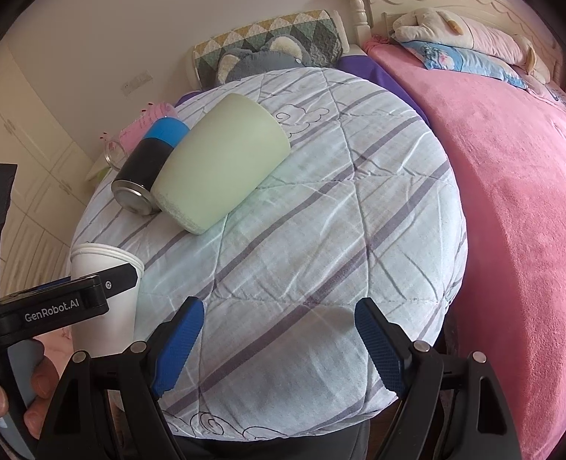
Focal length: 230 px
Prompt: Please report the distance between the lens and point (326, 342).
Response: 12 cm

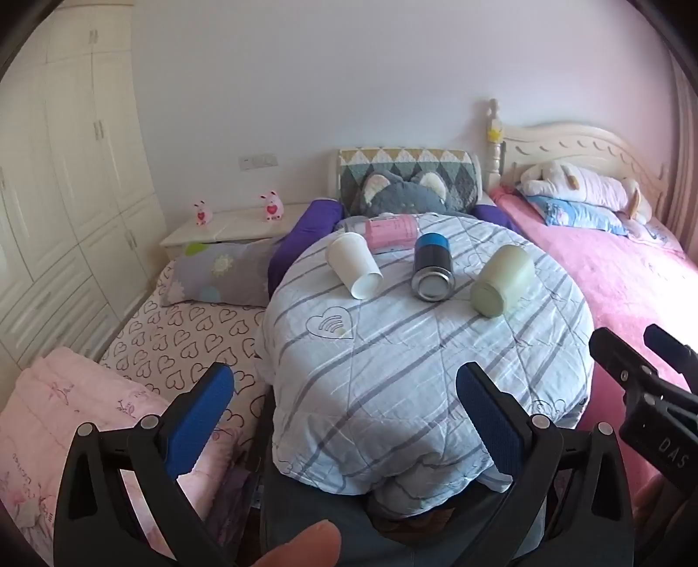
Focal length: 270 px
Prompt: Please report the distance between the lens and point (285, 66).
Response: 105 cm

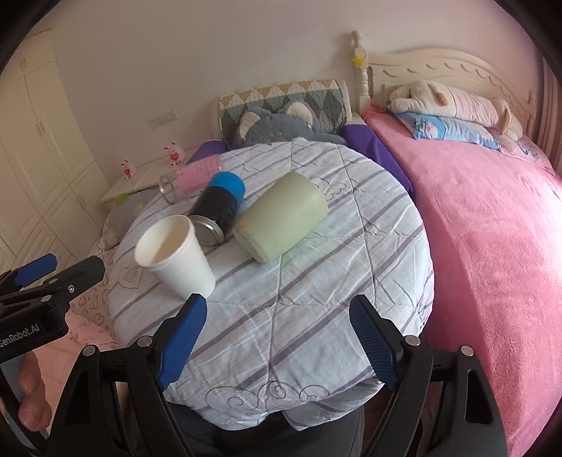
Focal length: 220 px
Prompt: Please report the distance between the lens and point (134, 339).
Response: 22 cm

